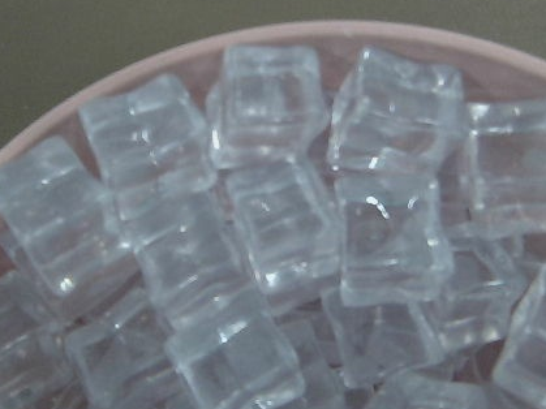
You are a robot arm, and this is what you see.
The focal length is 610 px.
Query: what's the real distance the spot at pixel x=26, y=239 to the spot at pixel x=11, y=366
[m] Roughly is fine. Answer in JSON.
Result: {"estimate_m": 0.04}
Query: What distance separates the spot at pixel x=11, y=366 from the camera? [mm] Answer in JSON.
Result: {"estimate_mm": 147}
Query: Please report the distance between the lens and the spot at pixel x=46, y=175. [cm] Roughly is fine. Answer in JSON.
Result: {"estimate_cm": 13}
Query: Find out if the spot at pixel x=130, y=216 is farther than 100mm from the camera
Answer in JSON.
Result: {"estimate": true}
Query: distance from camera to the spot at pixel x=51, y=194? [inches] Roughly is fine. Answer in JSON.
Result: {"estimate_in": 5}
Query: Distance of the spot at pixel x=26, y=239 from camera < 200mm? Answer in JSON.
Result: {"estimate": true}
